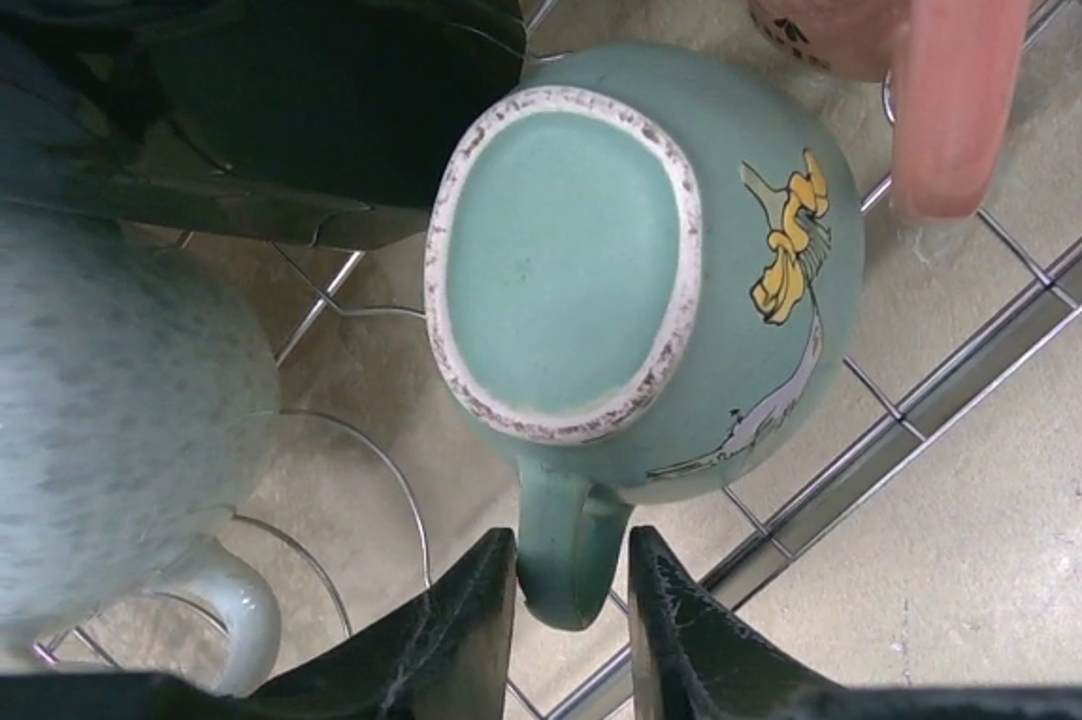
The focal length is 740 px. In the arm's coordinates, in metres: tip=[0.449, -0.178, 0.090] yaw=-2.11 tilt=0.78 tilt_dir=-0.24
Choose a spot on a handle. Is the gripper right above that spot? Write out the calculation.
Handle: at (572, 526)
Where the gripper would land: (572, 542)
Gap right in the image ≈ 0.008 m
Gap up in the image ≈ 0.010 m
Image right, in the arm's axes = (cos(yaw), sin(yaw)) = (cos(-2.11), sin(-2.11)) = (-0.513, -0.858)
Image up, in the arm's axes = (-sin(yaw), cos(yaw)) = (0.858, -0.513)
Move = gap right × image right + gap up × image up = 0.008 × (-0.513, -0.858) + 0.010 × (0.858, -0.513) = (0.004, -0.012) m
New position = tip + move = (0.449, -0.178) + (0.004, -0.012) = (0.453, -0.190) m
Distance to move = √(0.004² + (-0.012)²) = 0.013 m
Lined up (within 0.02 m)? 0.013 < 0.02, so yes
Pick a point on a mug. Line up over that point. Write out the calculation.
Mug: at (643, 270)
Where the gripper would land: (572, 542)
Gap right in the image ≈ 0.024 m
Gap up in the image ≈ 0.049 m
Image right, in the arm's axes = (cos(yaw), sin(yaw)) = (cos(-2.11), sin(-2.11)) = (-0.513, -0.858)
Image up, in the arm's axes = (-sin(yaw), cos(yaw)) = (0.858, -0.513)
Move = gap right × image right + gap up × image up = 0.024 × (-0.513, -0.858) + 0.049 × (0.858, -0.513) = (0.030, -0.046) m
New position = tip + move = (0.449, -0.178) + (0.030, -0.046) = (0.479, -0.224) m
Distance to move = √(0.030² + (-0.046)²) = 0.055 m
Lined up before moving (within 0.02 m)? 0.055 ≥ 0.02, so no
